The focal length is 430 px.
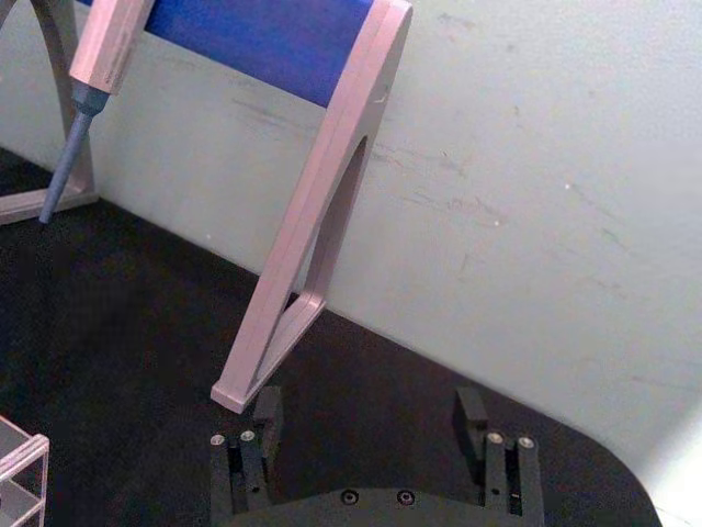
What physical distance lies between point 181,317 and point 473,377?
284 millimetres

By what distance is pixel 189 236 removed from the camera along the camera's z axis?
47.5cm

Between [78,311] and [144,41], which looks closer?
[78,311]

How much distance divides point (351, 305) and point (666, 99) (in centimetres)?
31.3

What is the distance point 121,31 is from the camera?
25.8 cm

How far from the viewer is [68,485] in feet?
0.73

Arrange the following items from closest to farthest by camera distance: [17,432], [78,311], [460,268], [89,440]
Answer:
1. [17,432]
2. [89,440]
3. [78,311]
4. [460,268]

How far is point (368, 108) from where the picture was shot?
0.847 feet

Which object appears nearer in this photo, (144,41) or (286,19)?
(286,19)

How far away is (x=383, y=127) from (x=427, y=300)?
0.549 feet

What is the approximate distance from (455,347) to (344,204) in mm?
191

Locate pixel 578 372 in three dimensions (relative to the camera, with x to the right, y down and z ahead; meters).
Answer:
(0.217, 0.103, 0.405)

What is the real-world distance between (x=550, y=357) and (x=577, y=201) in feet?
0.49

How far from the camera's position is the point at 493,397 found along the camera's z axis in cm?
41.7

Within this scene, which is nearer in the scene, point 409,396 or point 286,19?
point 286,19

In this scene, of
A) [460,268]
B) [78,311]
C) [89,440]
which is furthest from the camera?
[460,268]

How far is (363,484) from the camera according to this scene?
28.4 centimetres

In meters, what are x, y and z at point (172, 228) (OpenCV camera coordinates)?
(-0.195, -0.039, 0.478)

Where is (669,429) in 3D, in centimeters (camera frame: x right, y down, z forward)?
(30.0, 15.5, 40.0)

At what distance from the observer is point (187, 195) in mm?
459

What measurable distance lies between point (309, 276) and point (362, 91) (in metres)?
0.20

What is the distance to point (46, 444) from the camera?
0.15m

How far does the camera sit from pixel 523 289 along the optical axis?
393 millimetres
